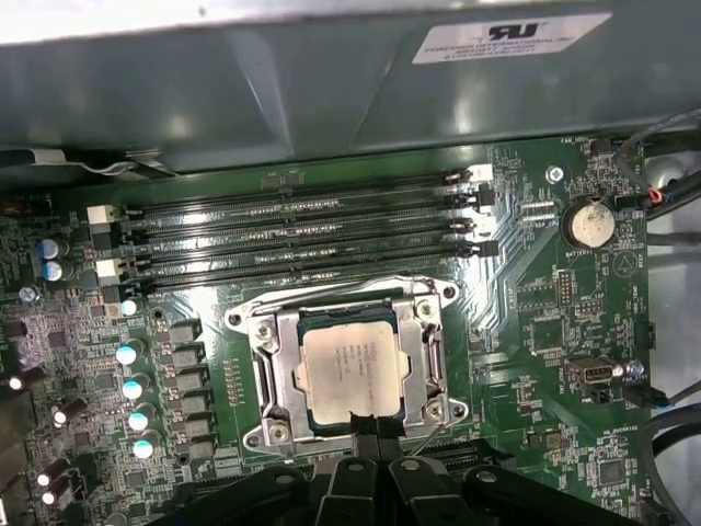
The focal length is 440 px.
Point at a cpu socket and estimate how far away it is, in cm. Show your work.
Location: (342, 350)
Opposite edges: (255, 378), (442, 353)
Size in pixels = √((442 - 255)² + (378 - 353)²) = 189 px
Physical size ≈ 8.2 cm
Depth = focal length × physical size / size in pixels = 440 × 8.2 / 189 = 19.1 cm
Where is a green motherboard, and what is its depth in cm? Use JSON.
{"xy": [517, 221], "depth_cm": 19.4}
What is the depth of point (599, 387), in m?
0.200
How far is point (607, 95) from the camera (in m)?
0.129
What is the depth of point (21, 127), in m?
0.106
